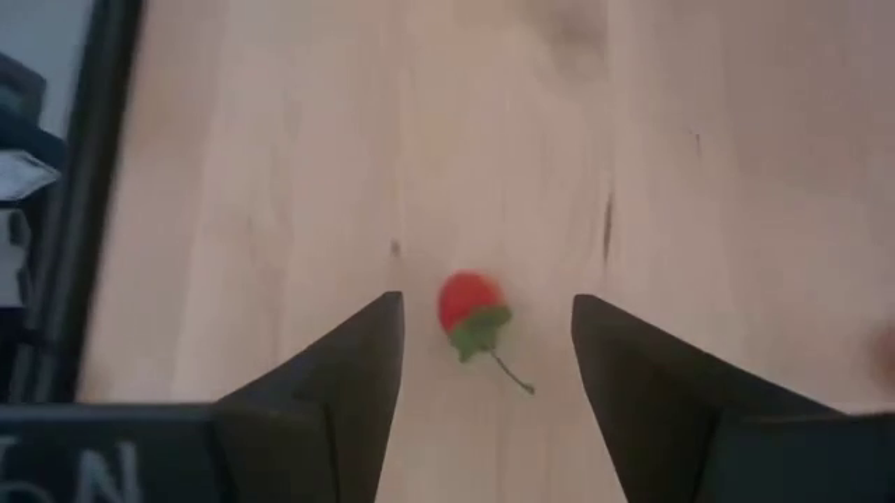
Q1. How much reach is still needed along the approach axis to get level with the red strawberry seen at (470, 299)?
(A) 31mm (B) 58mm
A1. B

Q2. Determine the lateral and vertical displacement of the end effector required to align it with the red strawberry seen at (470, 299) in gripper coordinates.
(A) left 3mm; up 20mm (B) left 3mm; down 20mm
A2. B

